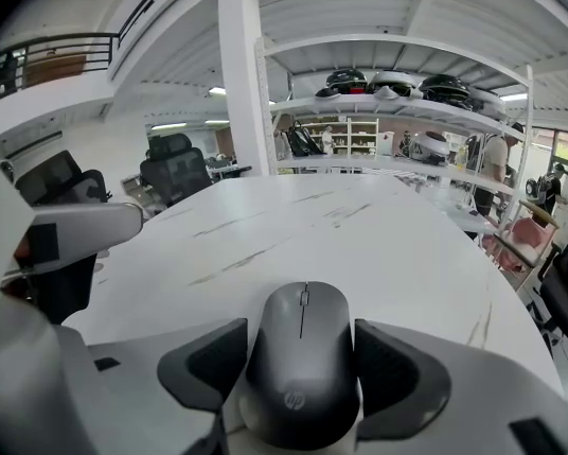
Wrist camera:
Estimate depth: pixel (430, 261). [m] No need to be exact. Answer: 0.13
Is pixel (228, 205) set back farther from the camera than pixel (223, 154)? Answer: Nope.
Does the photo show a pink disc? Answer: Nope.
Do you see a mouse anywhere? Answer: Yep.
